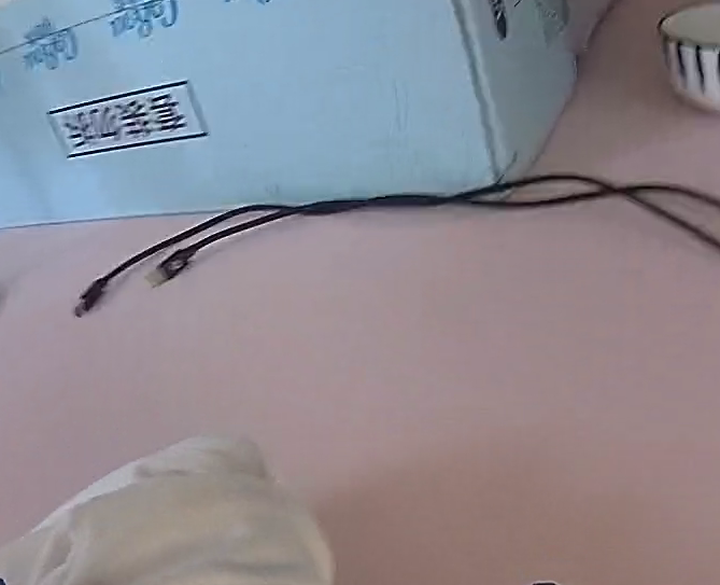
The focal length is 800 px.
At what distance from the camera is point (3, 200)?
58.0 centimetres

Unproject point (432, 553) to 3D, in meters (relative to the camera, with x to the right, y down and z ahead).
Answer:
(0.022, 0.076, 0.229)

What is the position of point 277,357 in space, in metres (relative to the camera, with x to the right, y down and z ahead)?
(-0.035, 0.027, 0.338)

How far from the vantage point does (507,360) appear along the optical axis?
298 millimetres

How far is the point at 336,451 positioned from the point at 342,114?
20.0 cm

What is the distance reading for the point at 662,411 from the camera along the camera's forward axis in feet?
0.83

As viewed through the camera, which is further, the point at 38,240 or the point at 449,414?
the point at 38,240

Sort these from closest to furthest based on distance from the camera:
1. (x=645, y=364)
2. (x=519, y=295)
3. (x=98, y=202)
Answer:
(x=645, y=364) → (x=519, y=295) → (x=98, y=202)

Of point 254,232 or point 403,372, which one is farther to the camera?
point 254,232

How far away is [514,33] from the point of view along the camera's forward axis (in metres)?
0.40

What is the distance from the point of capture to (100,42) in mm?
451

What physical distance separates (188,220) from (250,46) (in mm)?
128

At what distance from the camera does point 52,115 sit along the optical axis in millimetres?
506

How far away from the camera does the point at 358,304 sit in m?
0.36

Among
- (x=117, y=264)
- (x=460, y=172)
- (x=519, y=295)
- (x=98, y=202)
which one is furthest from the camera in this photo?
(x=98, y=202)

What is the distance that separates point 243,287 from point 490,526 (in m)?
0.21

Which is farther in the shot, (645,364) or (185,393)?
(185,393)

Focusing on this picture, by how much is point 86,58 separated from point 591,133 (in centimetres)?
30.5

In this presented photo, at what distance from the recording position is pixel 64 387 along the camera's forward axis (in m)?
0.36

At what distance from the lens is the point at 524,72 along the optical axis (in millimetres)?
417

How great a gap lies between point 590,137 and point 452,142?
0.343 feet

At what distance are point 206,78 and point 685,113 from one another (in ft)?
0.91

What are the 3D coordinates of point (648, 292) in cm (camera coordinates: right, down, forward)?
(11.7, -0.2, 31.1)
